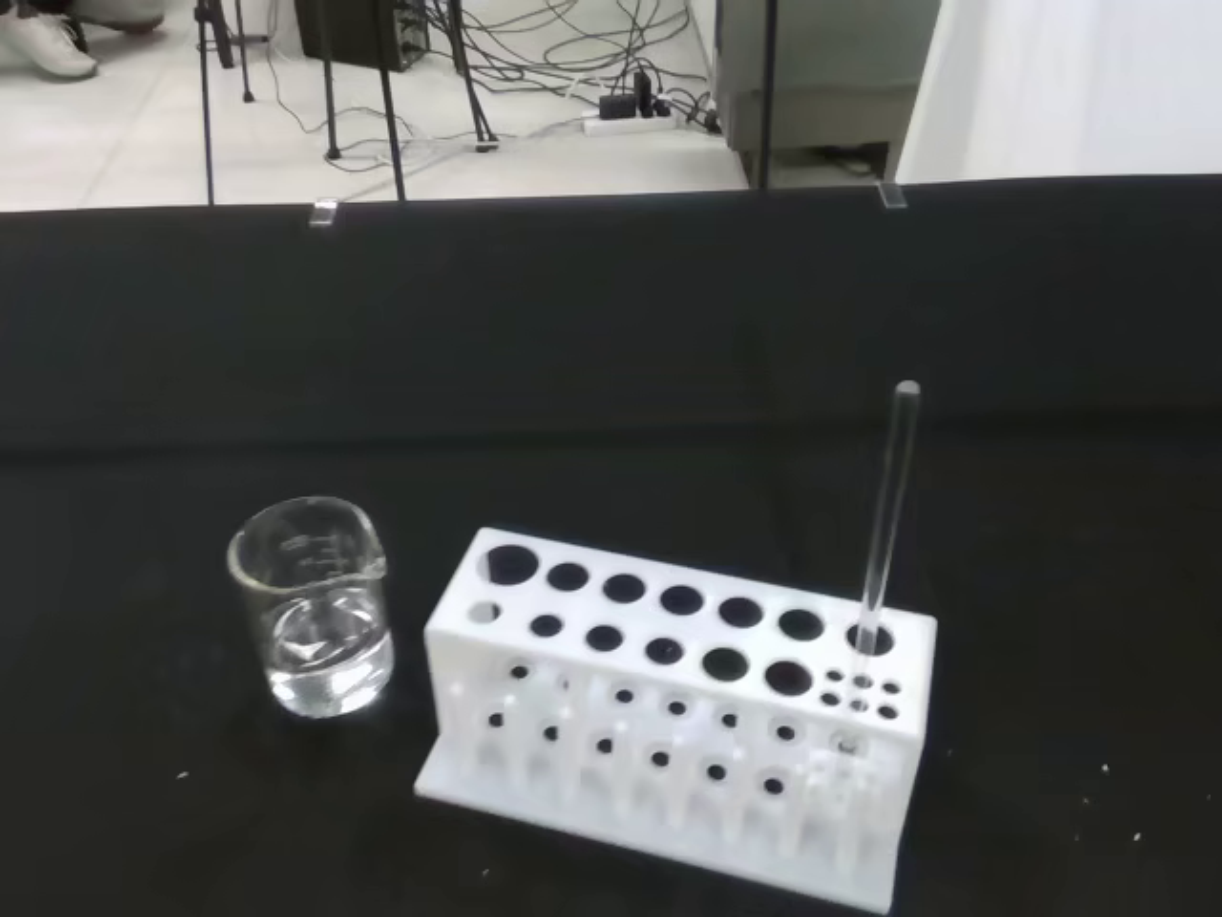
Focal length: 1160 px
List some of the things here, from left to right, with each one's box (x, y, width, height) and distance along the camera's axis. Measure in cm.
white shoe: [0, 8, 97, 70]; 300.9 cm
glass beaker: [227, 497, 166, 221]; 61.9 cm
white power strip: [584, 113, 96, 23]; 280.7 cm
glass stirring rod: [855, 380, 65, 277]; 41.7 cm

